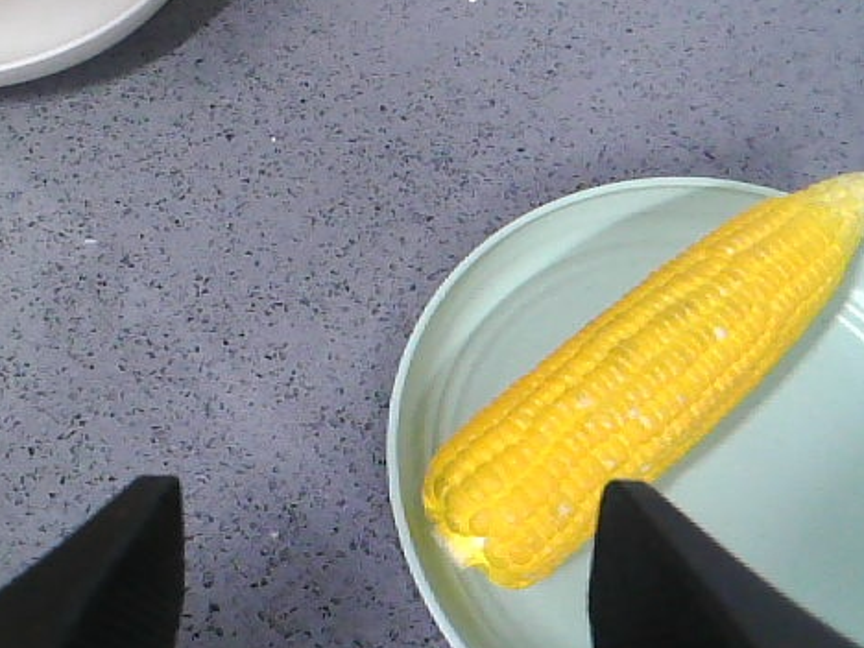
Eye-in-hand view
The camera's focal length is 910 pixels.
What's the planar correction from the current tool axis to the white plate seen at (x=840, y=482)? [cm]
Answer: right 14.1 cm and down 8.2 cm
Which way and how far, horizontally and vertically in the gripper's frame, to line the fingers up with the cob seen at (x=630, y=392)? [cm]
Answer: right 6.7 cm and down 4.2 cm
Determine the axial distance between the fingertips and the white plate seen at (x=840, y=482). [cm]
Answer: 14.7 cm
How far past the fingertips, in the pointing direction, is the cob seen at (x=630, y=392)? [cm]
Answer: 12.9 cm
